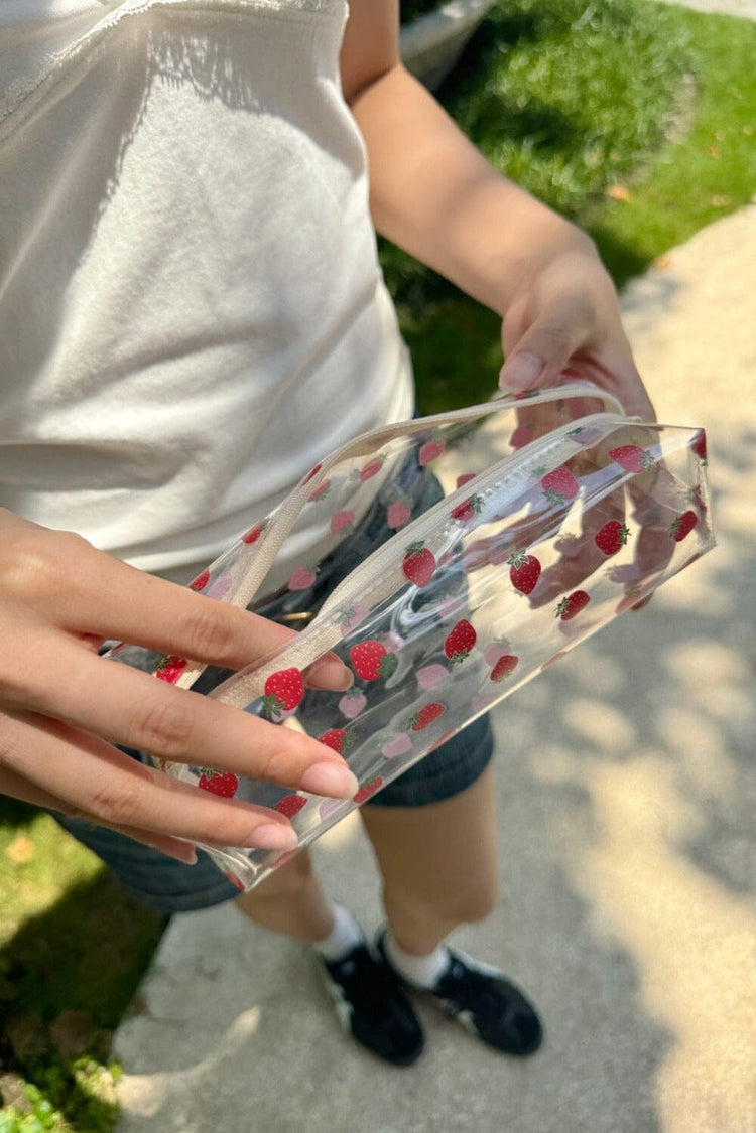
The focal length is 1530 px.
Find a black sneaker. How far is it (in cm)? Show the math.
Location: (481, 1003)
Endpoints: (379, 937), (542, 1040)
Span in pixels = sqrt((542 - 379)**2 + (1040 - 937)**2) = 193 px
True span ~ 18.8 cm
Depth = focal length * true span / span in pixels = 1530 * 18.8 / 193 = 149.0 cm
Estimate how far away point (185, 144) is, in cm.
90.0
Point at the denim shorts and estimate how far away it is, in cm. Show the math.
Location: (400, 792)
Endpoints: (148, 904), (441, 492)
Span in pixels = sqrt((441 - 148)**2 + (904 - 492)**2) = 506 px
True span ~ 36.1 cm
Depth = focal length * true span / span in pixels = 1530 * 36.1 / 506 = 109.2 cm
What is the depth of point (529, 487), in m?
0.93
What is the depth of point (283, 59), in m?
0.92
